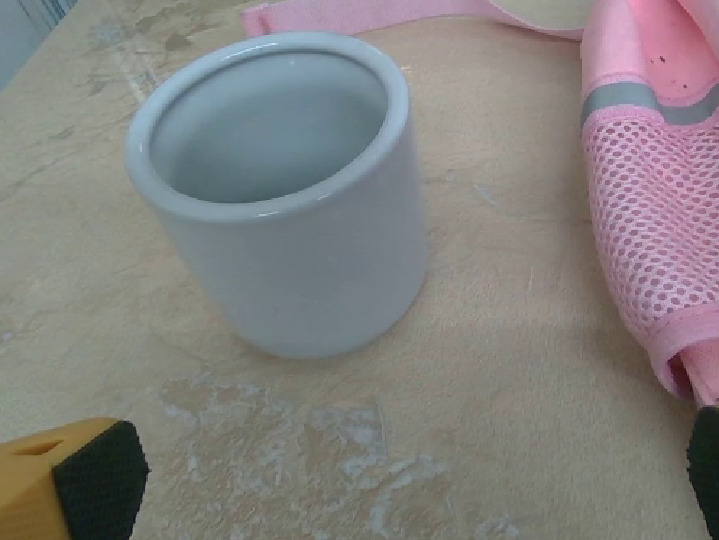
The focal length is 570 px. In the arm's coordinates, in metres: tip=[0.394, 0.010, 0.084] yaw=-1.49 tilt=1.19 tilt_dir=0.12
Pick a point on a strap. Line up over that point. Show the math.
Strap: pixel (382, 2)
Going straight down, the gripper lands at: (432, 539)
Error right in the image ≈ -0.019 m
Error up in the image ≈ 0.255 m
Image right, in the arm's axes = (cos(yaw), sin(yaw)) = (cos(-1.49), sin(-1.49)) = (0.081, -0.997)
Image up, in the arm's axes = (-sin(yaw), cos(yaw)) = (0.997, 0.081)
Move = error right * image right + error up * image up = -0.019 * (0.081, -0.997) + 0.255 * (0.997, 0.081) = (0.253, 0.040) m
New position = tip + move = (0.394, 0.010) + (0.253, 0.040) = (0.647, 0.050) m
Distance to move = sqrt(0.253^2 + 0.040^2) = 0.256 m
Already lined up (within 0.02 m)? 0.256 >= 0.02, so no
